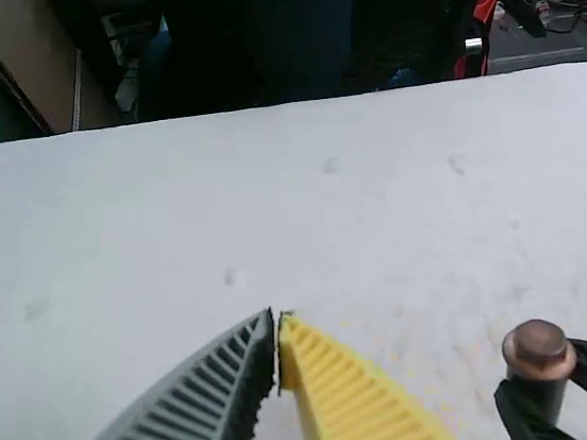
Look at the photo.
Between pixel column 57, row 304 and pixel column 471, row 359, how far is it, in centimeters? ~29.4cm.
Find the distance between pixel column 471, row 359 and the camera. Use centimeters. ~29.5cm.
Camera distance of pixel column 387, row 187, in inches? ~15.4in.
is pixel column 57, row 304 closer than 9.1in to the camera No.
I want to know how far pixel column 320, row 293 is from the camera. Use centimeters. ~33.7cm.
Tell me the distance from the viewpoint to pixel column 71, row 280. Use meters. ~0.373m.
